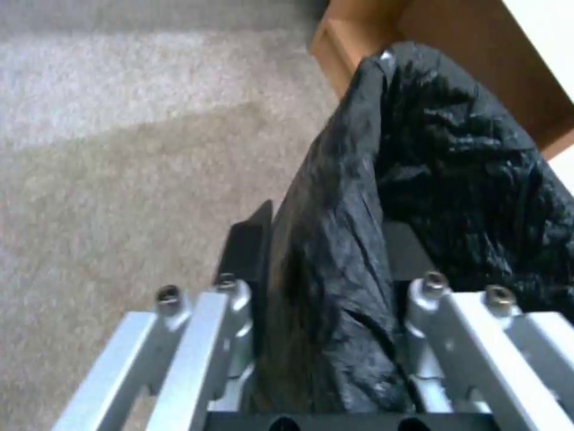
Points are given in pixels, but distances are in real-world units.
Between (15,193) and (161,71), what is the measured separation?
21.0 centimetres

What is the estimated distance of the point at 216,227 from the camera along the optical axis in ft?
1.21

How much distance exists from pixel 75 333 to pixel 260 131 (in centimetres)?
31.3

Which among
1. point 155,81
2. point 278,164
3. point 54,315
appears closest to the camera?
point 54,315

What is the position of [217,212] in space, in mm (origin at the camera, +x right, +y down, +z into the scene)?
(-91, -5, 377)

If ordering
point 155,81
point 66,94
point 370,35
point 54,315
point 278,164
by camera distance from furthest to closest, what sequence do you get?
point 370,35 → point 278,164 → point 155,81 → point 66,94 → point 54,315

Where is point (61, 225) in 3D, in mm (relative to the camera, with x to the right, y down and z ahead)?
(-223, 6, 285)

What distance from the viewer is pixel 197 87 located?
436 mm

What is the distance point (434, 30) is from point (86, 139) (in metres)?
0.76

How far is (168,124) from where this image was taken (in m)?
0.39

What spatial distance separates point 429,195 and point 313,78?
44.5 cm

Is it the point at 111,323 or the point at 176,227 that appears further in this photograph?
the point at 176,227

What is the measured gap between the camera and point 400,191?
0.663 feet

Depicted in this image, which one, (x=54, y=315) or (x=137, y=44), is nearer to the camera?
(x=54, y=315)

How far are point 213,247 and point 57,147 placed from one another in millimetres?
182

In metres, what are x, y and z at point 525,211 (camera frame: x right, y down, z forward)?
(0.158, -0.003, 0.193)

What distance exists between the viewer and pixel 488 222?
0.20m

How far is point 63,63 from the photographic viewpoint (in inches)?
13.59

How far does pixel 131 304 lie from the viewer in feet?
0.96

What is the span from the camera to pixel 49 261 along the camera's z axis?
27.0 cm

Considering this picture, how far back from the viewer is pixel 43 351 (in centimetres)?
24.6

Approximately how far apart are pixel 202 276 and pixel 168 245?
4.7cm

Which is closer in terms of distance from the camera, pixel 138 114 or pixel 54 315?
pixel 54 315
